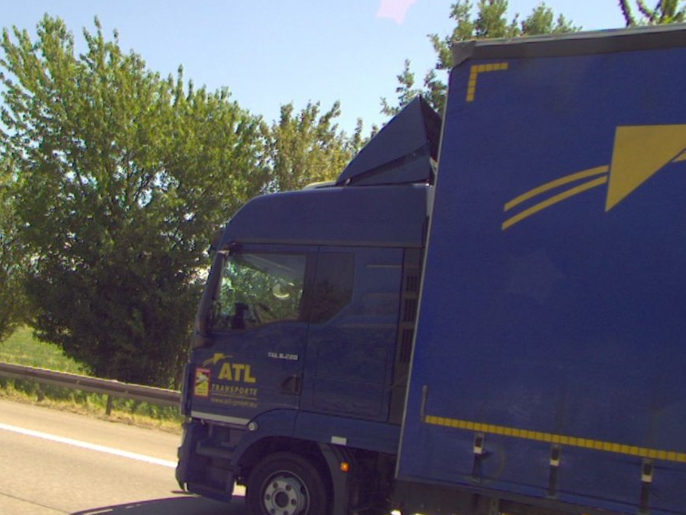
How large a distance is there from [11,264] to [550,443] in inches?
890

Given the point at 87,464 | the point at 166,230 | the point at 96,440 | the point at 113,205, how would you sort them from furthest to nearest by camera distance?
1. the point at 113,205
2. the point at 166,230
3. the point at 96,440
4. the point at 87,464

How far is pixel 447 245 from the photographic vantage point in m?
6.37

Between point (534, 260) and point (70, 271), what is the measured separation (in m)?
18.0

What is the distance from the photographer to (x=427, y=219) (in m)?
6.54

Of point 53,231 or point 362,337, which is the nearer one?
point 362,337

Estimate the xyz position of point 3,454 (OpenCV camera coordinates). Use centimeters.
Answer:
(-411, 228, 891)

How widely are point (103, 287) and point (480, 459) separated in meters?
18.3

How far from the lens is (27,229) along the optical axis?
74.0 ft

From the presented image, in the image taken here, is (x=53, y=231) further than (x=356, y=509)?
Yes

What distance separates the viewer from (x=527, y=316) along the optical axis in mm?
5846

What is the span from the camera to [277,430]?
6612 mm

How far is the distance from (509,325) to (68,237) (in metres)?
19.6

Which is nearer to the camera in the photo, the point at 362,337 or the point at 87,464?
the point at 362,337

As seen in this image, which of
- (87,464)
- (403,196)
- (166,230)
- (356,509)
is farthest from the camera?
(166,230)

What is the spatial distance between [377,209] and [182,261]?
50.1ft

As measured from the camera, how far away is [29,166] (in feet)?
74.8

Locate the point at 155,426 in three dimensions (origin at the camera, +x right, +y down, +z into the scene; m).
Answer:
(-3.77, 3.27, 15.37)

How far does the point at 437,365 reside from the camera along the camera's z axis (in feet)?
20.3

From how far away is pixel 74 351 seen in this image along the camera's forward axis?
23.1 meters

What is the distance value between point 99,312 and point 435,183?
59.0 feet

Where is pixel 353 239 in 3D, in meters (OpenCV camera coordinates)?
(0.07, -0.14, 6.69)

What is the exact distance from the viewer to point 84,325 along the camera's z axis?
21527 millimetres
